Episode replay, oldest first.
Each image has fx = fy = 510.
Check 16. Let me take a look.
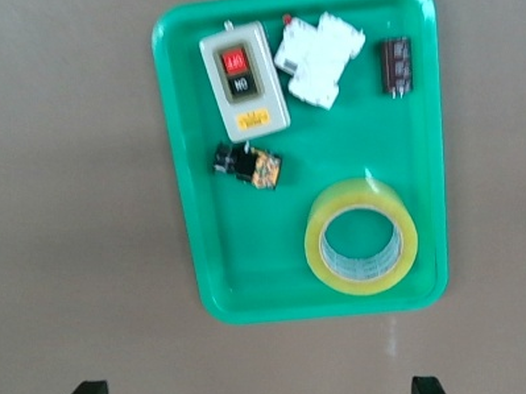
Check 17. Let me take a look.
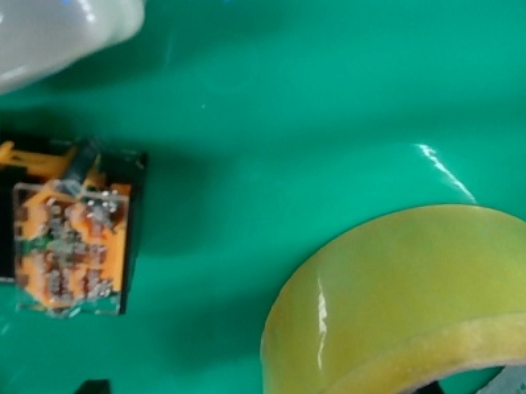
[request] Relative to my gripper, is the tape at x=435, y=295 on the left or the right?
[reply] Right!
